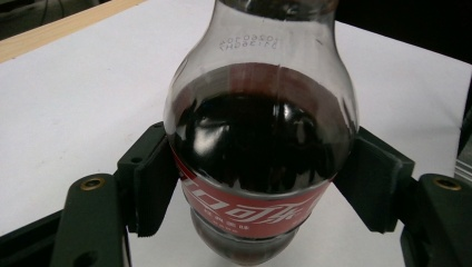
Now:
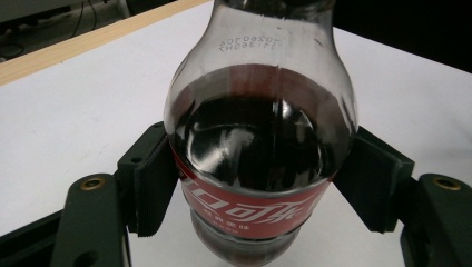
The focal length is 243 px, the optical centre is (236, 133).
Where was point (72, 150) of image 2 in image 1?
[28, 157]
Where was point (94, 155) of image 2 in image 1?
[53, 161]
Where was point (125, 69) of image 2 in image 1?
[88, 64]
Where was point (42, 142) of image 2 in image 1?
out of view
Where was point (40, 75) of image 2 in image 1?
out of view
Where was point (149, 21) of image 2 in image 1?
[115, 11]
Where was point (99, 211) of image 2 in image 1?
on the gripper
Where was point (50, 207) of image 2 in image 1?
[0, 224]
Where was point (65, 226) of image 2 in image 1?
on the gripper
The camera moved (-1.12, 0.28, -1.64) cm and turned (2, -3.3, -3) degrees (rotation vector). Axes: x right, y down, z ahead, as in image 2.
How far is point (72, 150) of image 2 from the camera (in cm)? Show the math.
Same point in image 1: (28, 157)
Lens distortion: small
With the camera's turn undone = (28, 157) rotated by (-2, 3.3, 3) degrees = (49, 154)
Shift in x = 49 − 72 = -23 px
Pixels from centre = 49 − 236 = -187 px
Depth = (focal length × move right − pixels from centre × move ahead) ÷ shift = (243 × (-1.12) − (-187) × (-1.64)) ÷ (-23) = (-272.16 − 306.68) ÷ (-23) = -578.84 ÷ (-23) = 25.2 cm
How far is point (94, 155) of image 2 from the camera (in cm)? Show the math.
Same point in image 1: (53, 161)
Lens distortion: small
With the camera's turn undone = (53, 161) rotated by (-2, 3.3, 3) degrees = (72, 159)
Shift in x = 72 − 94 = -22 px
Pixels from centre = 72 − 236 = -164 px
Depth = (focal length × move right − pixels from centre × move ahead) ÷ shift = (243 × (-1.12) − (-164) × (-1.64)) ÷ (-22) = (-272.16 − 268.96) ÷ (-22) = -541.12 ÷ (-22) = 24.6 cm
